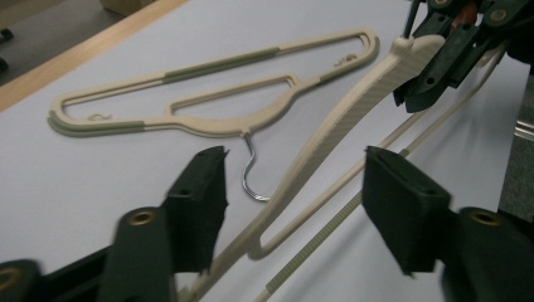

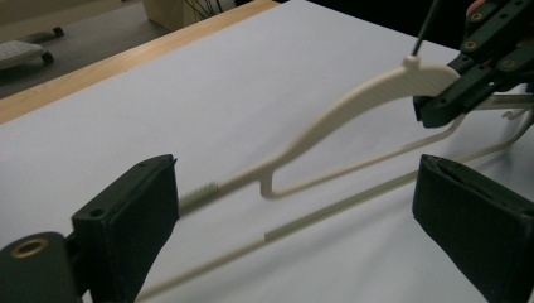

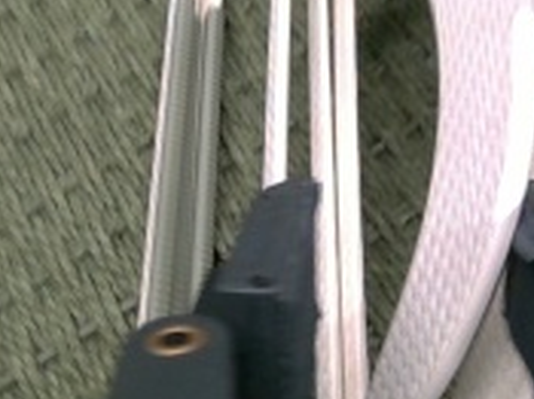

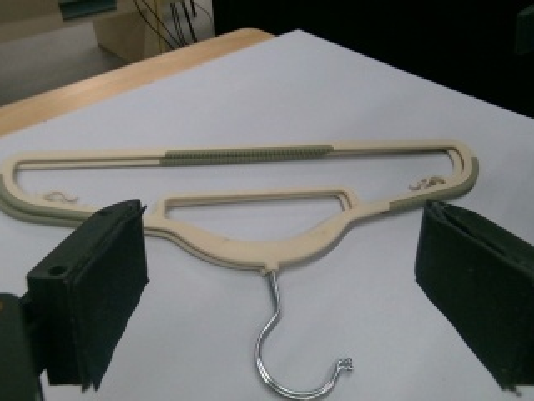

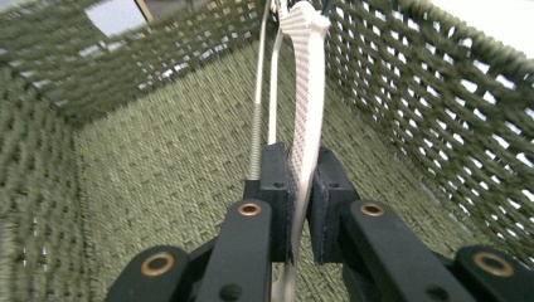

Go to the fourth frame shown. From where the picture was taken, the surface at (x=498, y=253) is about 0.075 m away.
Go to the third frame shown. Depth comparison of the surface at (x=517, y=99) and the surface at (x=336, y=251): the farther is the surface at (x=336, y=251).
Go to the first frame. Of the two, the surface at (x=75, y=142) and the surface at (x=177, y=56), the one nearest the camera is the surface at (x=75, y=142).
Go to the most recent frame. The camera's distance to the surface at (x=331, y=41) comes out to 0.222 m.
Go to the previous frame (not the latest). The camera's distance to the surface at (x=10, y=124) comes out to 0.369 m.
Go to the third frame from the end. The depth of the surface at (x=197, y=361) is 0.068 m.
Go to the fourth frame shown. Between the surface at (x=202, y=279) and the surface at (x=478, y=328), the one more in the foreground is the surface at (x=478, y=328).
